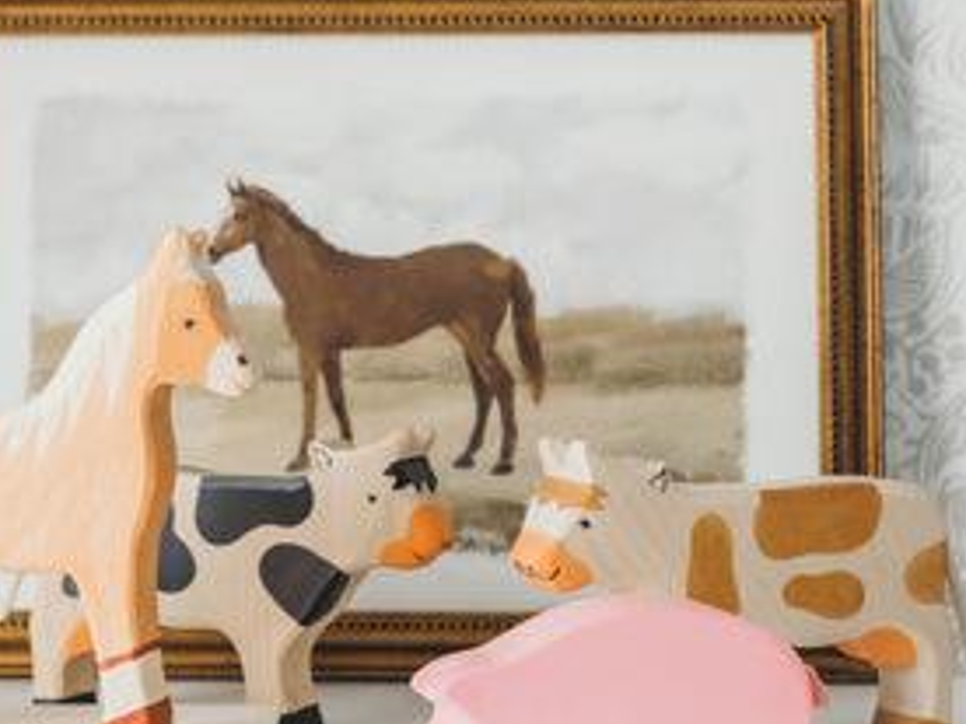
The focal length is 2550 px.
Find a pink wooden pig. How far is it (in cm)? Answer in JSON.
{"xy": [624, 715], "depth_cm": 75.9}
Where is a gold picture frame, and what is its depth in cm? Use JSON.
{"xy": [379, 15], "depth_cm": 93.8}
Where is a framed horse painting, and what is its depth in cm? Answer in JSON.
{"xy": [411, 232], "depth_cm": 94.0}
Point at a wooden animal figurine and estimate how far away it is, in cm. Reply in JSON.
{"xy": [768, 564], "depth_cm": 83.5}
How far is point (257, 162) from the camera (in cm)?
94.2
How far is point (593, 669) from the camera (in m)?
0.758
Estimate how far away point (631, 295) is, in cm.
93.5
